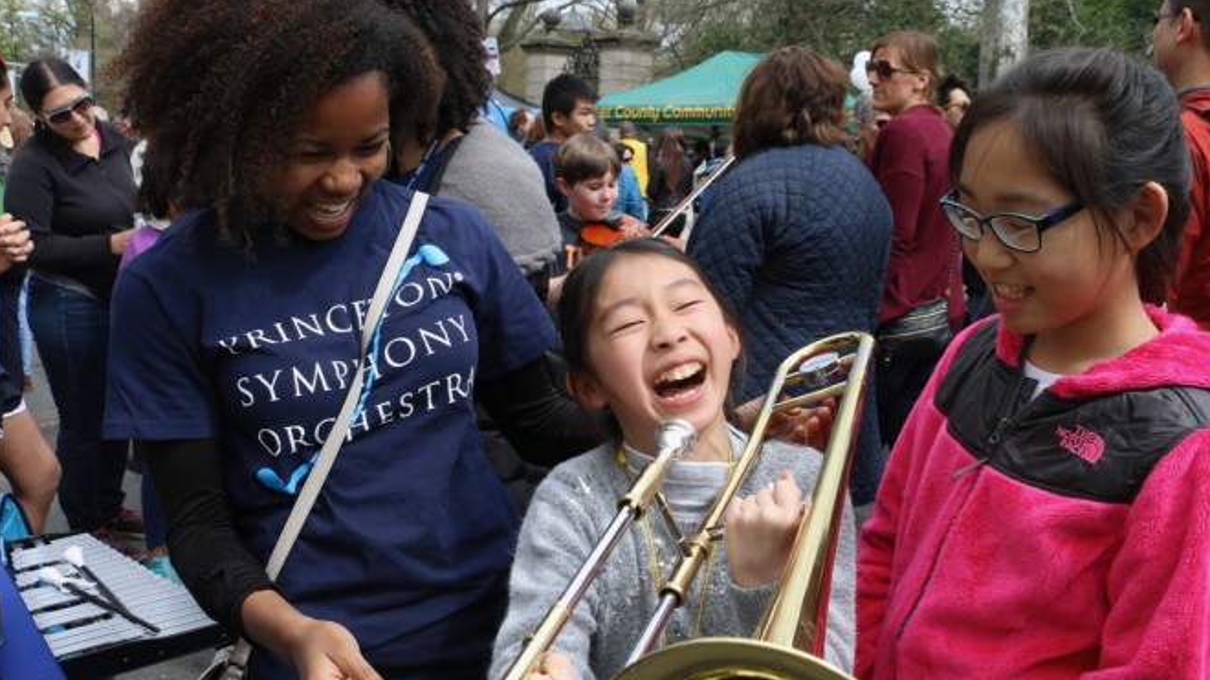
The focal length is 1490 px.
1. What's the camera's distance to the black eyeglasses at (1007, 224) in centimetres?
125 cm
